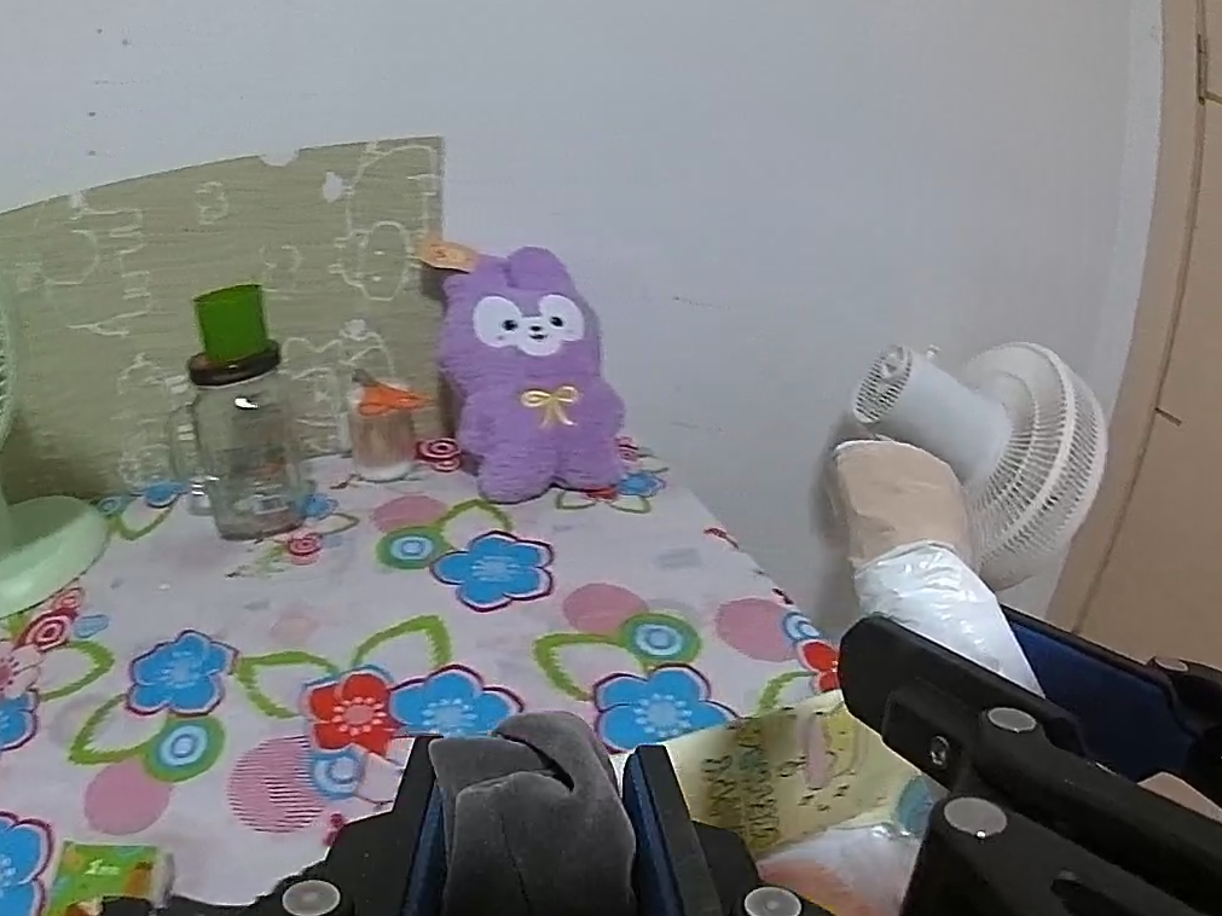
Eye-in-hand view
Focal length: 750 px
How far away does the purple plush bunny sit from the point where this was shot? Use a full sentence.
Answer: The camera is separated from the purple plush bunny by 567 millimetres.
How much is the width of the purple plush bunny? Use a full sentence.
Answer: The span of the purple plush bunny from edge to edge is 119 millimetres.
